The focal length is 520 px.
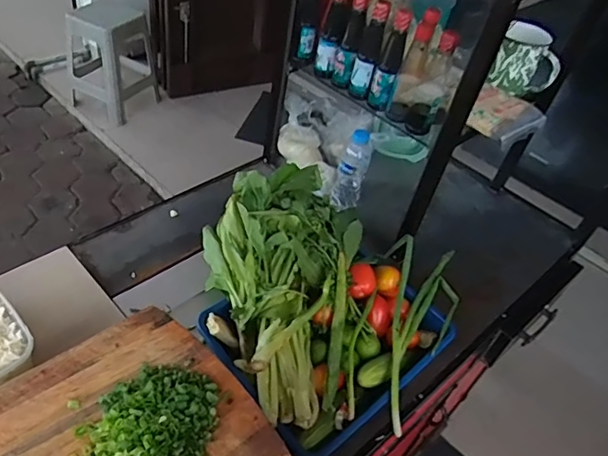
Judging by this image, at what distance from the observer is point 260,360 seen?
649 mm

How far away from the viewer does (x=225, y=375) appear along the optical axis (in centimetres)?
58.4

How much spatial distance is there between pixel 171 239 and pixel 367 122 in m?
0.48

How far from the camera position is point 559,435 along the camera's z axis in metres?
1.79

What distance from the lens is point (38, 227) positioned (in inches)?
83.33

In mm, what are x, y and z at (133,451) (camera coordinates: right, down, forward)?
(-169, 222, 486)

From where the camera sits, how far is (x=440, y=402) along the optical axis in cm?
111.7

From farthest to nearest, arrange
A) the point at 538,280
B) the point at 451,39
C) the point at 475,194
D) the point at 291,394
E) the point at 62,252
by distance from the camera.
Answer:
the point at 475,194 → the point at 538,280 → the point at 62,252 → the point at 451,39 → the point at 291,394

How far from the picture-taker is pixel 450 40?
0.77 m

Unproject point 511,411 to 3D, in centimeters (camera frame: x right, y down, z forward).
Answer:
(70.4, 63.4, 181.4)

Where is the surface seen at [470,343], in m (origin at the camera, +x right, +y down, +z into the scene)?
(0.278, 0.197, 0.891)

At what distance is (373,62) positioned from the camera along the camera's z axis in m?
0.86

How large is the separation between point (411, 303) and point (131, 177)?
1.88 meters

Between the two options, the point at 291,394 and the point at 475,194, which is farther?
the point at 475,194

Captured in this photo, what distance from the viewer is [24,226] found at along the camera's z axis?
2100mm

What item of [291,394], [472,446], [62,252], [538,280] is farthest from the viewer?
[472,446]

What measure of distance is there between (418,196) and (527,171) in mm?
1991

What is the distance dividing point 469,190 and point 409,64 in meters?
0.43

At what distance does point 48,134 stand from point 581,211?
2.68m

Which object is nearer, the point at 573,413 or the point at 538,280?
the point at 538,280

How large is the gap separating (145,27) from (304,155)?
1838 mm

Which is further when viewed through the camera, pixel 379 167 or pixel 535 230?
pixel 379 167

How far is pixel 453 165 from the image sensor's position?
1.24 metres
